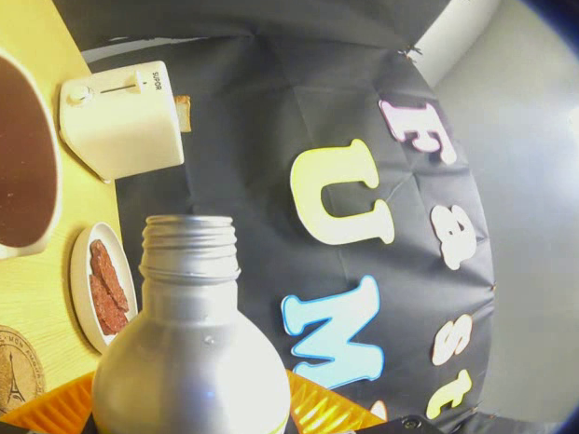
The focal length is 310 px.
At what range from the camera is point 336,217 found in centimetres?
79.2

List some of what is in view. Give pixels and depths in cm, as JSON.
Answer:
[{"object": "round cork coaster", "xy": [2, 371], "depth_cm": 10.0}, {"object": "silver bottle", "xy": [190, 371], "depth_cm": 6.8}, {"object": "white toaster", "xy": [122, 119], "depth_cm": 31.3}, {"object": "small white plate", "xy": [81, 291], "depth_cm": 24.2}]

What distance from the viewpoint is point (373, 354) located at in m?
0.762

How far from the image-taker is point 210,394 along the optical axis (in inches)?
2.59

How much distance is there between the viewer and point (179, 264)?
0.255 ft

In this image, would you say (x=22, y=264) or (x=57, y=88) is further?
(x=57, y=88)

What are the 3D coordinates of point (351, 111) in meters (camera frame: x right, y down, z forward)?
(0.217, -0.375, 0.902)

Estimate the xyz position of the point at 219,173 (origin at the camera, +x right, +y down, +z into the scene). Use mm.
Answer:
(-161, -120, 708)

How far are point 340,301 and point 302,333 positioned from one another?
0.135 m

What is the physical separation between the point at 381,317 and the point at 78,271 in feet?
2.507

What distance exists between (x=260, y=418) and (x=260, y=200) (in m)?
0.670

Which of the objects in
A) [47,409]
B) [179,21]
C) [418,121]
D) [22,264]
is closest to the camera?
[47,409]

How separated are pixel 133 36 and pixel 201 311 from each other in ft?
3.168

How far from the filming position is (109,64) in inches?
26.72

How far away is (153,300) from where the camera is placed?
7.8 centimetres

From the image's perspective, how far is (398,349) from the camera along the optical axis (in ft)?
2.616

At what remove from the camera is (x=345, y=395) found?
0.714m

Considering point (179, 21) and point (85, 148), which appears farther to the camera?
point (179, 21)
